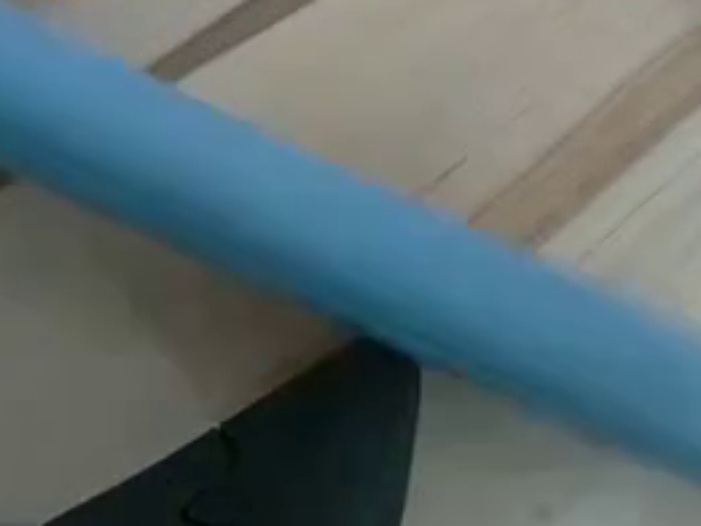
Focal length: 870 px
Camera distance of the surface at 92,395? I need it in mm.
99 mm.
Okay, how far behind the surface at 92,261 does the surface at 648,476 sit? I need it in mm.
46 mm.
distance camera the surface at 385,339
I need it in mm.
106 mm.
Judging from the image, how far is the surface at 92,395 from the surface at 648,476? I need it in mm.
90 mm.
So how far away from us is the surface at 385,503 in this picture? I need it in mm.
94 mm.
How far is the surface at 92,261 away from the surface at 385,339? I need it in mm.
33 mm.
